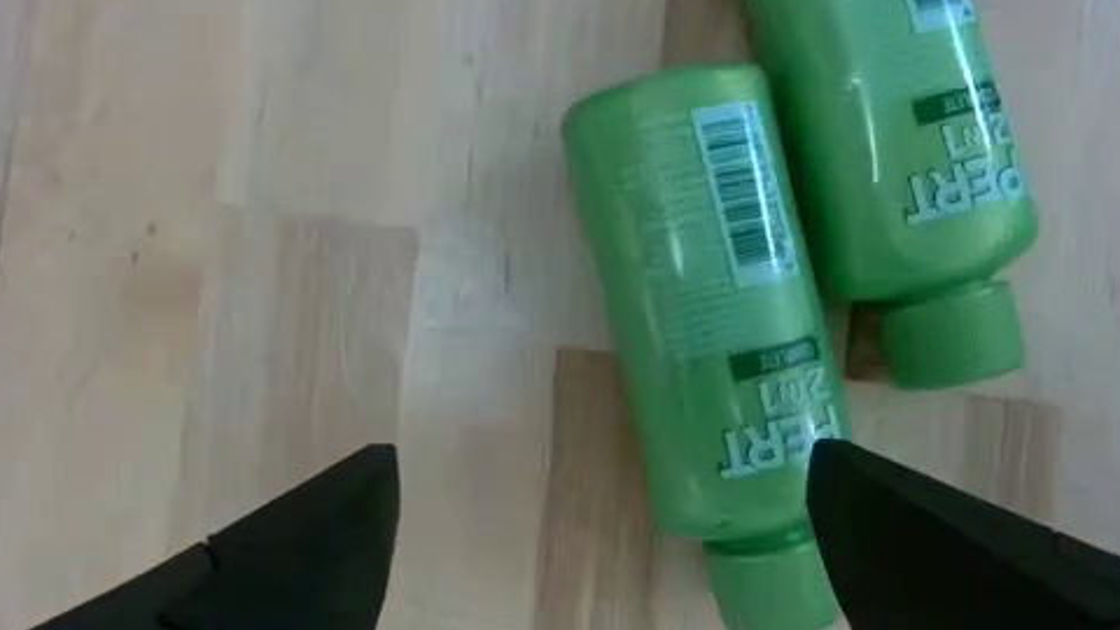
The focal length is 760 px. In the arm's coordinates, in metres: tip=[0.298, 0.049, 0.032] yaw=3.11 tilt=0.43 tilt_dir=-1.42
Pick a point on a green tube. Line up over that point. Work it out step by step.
Green tube: at (670, 138)
Going straight down, the gripper lands at: (619, 460)
Offset right in the image ≈ 0.008 m
Offset up in the image ≈ 0.056 m
Image right, in the arm's axes = (cos(yaw), sin(yaw)) = (cos(3.11), sin(3.11)) = (-1.000, 0.032)
Image up, in the arm's axes = (-sin(yaw), cos(yaw)) = (-0.032, -1.000)
Move = offset right × image right + offset up × image up = 0.008 × (-1.000, 0.032) + 0.056 × (-0.032, -1.000) = (-0.010, -0.056) m
New position = tip + move = (0.298, 0.049) + (-0.010, -0.056) = (0.288, -0.007) m
Distance to move = √((-0.010)² + (-0.056)²) = 0.057 m
Lined up before moving (within 0.02 m)? 0.057 ≥ 0.02, so no
